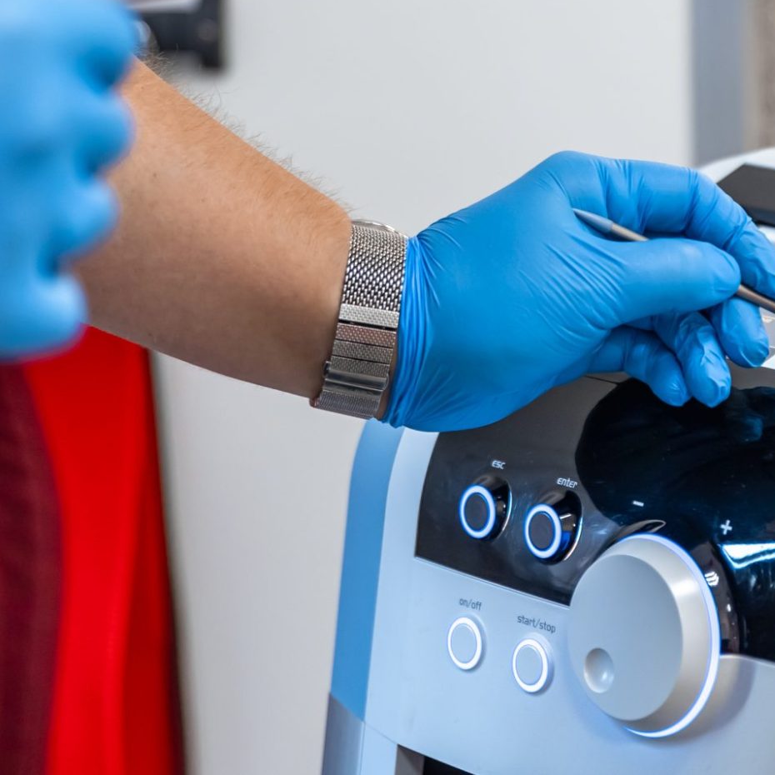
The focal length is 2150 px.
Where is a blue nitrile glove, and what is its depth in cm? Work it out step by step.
Location: (577, 292)
Edges: (398, 338), (773, 247)
Size in pixels = √((773 − 398)² + (338 − 247)²) = 386 px
Real size ≈ 14.1 cm
Distance from the camera = focal length × real size ÷ size in pixels = 2150 × 14.1 ÷ 386 = 78.5 cm
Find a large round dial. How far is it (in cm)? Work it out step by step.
Location: (646, 634)
Edges: (632, 536), (657, 733)
Size in pixels = √((657 − 632)² + (733 − 536)²) = 199 px
Real size ≈ 6.6 cm
Distance from the camera = focal length × real size ÷ size in pixels = 2150 × 6.6 ÷ 199 = 71.3 cm
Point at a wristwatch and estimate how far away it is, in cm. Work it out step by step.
Location: (365, 322)
Edges: (349, 414), (382, 225)
Size in pixels = √((382 − 349)² + (414 − 225)²) = 192 px
Real size ≈ 7.2 cm
Distance from the camera = focal length × real size ÷ size in pixels = 2150 × 7.2 ÷ 192 = 80.6 cm
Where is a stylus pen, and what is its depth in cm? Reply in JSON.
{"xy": [740, 292], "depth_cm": 77.0}
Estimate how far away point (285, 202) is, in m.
0.812
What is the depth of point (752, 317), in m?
0.759
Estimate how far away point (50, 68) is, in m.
0.498
